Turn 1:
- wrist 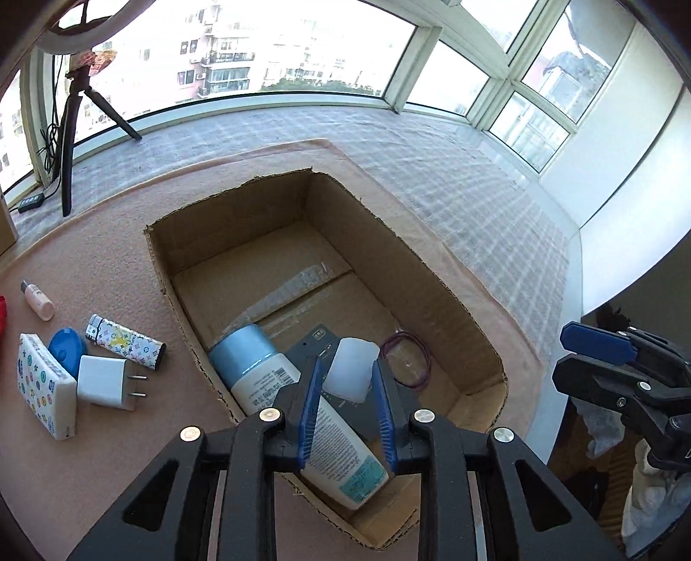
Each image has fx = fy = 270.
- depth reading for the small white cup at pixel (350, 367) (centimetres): 11.5
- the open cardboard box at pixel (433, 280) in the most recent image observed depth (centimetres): 20.3
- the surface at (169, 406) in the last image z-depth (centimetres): 14.7
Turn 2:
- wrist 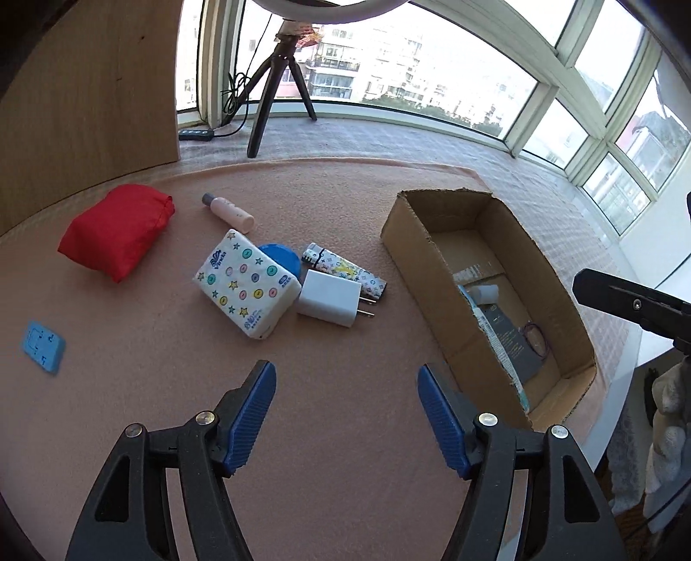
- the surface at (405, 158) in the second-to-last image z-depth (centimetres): 47.3
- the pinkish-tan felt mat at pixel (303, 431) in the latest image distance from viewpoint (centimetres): 16.8
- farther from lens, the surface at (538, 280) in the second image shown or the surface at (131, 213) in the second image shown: surface at (538, 280) in the second image shown
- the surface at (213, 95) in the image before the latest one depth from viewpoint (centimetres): 36.1
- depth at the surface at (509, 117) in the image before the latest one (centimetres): 94.7
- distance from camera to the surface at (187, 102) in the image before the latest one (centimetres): 33.5
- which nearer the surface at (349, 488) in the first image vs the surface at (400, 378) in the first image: surface at (349, 488) in the first image
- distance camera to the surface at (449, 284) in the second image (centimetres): 19.7
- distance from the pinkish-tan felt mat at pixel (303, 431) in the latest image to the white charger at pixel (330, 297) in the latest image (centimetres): 10.3
